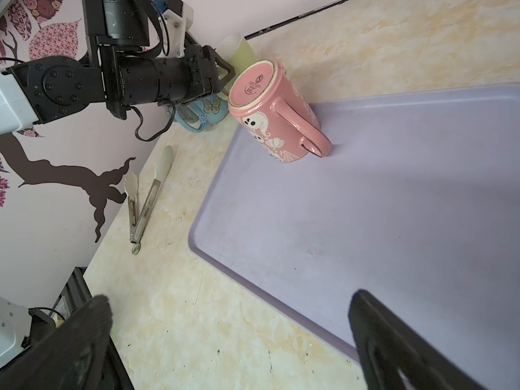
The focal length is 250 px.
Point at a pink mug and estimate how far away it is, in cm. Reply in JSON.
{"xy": [272, 117], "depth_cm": 31.1}
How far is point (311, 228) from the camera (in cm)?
30.4
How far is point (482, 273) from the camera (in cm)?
19.6
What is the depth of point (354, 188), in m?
0.29
